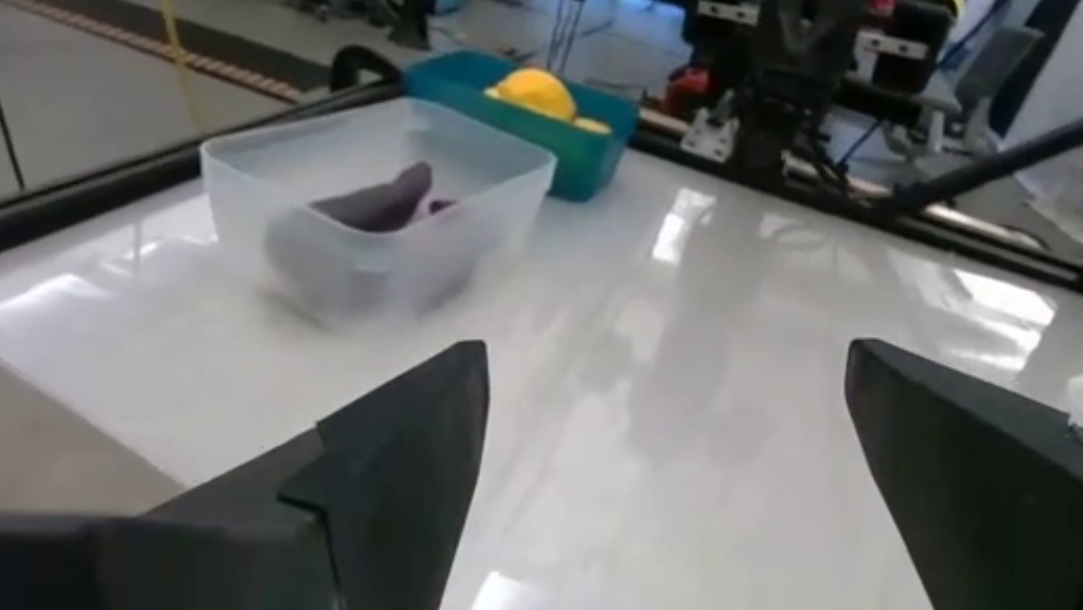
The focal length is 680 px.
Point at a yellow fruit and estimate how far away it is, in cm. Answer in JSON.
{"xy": [531, 89], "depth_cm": 56.6}
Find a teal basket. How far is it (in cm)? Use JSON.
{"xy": [443, 89], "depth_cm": 55.1}
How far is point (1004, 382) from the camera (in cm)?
48.2
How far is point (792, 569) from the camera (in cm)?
29.2
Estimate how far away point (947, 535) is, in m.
0.081
